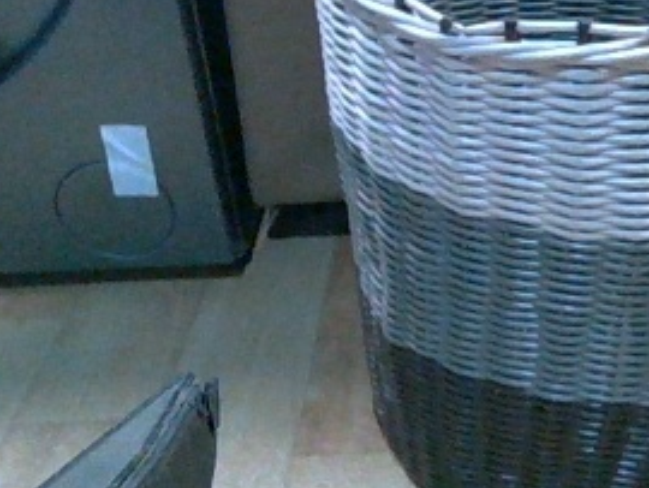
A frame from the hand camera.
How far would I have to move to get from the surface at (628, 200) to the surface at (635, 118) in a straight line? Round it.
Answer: Approx. 5 centimeters.
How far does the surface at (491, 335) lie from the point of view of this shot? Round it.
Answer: Approx. 59 centimeters.
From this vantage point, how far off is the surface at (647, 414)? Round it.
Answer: Approx. 59 centimeters.
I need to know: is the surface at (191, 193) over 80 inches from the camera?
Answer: No.
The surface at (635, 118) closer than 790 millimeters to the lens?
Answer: Yes.
